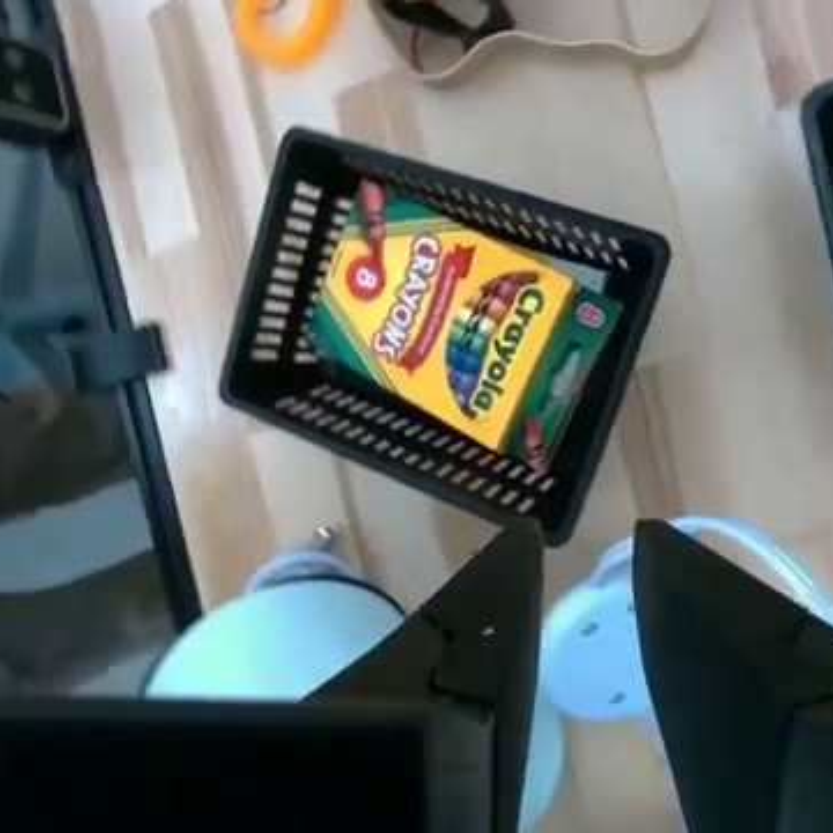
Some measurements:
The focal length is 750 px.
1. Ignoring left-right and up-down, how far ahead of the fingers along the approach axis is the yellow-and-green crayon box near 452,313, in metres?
Approx. 0.189 m
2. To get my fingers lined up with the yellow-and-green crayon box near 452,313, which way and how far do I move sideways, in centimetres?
3.6 cm to the left
